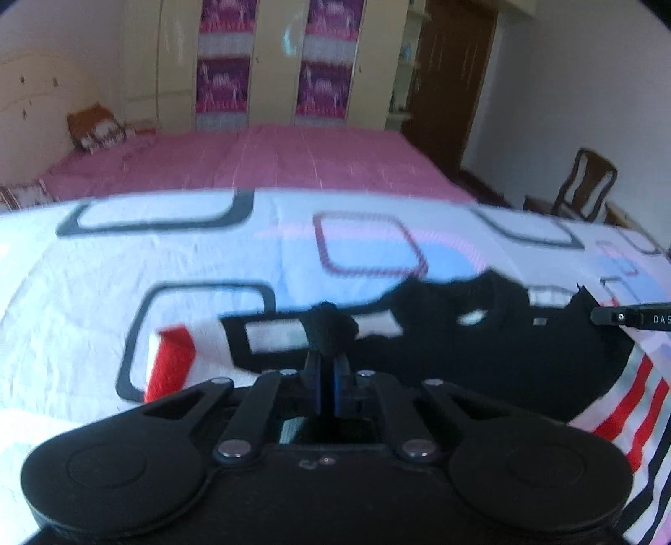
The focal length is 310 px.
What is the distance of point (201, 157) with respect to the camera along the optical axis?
1.18 m

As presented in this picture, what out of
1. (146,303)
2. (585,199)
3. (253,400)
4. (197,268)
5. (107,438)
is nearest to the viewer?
(107,438)

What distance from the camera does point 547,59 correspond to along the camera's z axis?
5.196 ft

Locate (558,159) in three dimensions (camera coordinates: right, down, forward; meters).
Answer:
(1.834, -0.942, 1.788)

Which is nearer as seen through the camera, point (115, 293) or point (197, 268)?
point (115, 293)

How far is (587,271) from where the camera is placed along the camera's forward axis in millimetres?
341

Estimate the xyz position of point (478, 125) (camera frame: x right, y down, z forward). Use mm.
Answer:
(1588, -1608, 2665)

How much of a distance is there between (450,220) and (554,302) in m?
0.18

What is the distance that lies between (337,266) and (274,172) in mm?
856

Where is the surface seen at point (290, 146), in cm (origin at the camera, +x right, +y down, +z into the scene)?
(-16.8, -58.9, 129.1)

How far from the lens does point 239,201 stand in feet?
1.12

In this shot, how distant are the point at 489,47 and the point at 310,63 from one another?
1984 millimetres

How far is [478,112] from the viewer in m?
2.60

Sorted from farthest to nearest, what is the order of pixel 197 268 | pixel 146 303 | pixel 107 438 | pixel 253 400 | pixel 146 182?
1. pixel 146 182
2. pixel 197 268
3. pixel 146 303
4. pixel 253 400
5. pixel 107 438

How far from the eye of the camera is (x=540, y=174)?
2006mm

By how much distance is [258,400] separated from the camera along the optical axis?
0.255 ft

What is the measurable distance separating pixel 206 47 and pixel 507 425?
2.34 meters

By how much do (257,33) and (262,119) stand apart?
2.191 ft

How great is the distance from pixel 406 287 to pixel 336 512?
21.6cm

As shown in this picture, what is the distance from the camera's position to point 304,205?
13.90 inches

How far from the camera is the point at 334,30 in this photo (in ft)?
5.43

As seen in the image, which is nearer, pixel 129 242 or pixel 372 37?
pixel 129 242

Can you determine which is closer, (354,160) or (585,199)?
(354,160)
